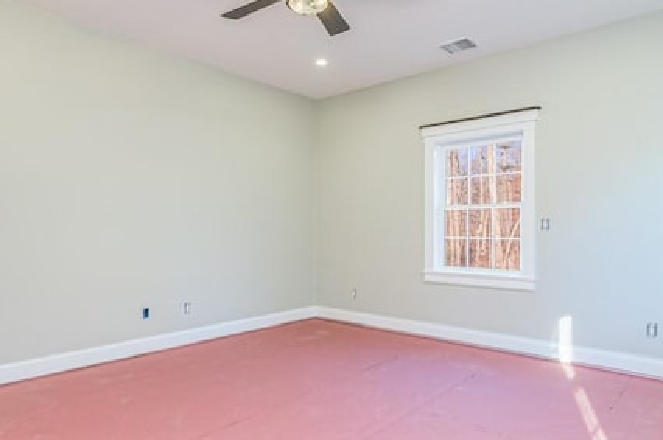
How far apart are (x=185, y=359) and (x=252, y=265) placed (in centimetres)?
154

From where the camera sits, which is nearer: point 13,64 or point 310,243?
point 13,64

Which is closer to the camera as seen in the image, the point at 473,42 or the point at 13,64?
the point at 13,64

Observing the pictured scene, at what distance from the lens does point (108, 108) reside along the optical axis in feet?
13.6

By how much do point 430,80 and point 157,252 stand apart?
3476 mm

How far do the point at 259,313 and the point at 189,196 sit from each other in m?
1.67

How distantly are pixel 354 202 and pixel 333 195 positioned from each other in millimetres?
355

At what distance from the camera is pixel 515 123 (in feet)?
15.2

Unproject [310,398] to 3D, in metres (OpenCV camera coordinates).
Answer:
(-0.16, 1.27, 3.26)

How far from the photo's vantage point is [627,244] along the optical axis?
13.2ft

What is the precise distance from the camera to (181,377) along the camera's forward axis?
3690 millimetres

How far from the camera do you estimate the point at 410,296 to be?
539 cm

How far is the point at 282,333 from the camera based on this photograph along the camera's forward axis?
5297 millimetres

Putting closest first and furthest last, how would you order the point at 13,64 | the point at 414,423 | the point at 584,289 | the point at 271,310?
the point at 414,423
the point at 13,64
the point at 584,289
the point at 271,310

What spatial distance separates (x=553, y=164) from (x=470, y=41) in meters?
1.39

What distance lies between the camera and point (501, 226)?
16.0 feet

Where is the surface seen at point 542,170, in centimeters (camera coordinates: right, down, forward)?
(199, -47, 448)

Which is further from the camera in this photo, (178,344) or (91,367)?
(178,344)

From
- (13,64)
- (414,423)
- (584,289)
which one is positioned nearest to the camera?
(414,423)

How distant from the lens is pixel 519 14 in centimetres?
390

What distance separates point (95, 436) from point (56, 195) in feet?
6.99

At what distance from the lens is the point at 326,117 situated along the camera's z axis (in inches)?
246

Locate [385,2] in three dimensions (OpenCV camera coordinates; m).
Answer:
(0.40, -1.67, 3.59)
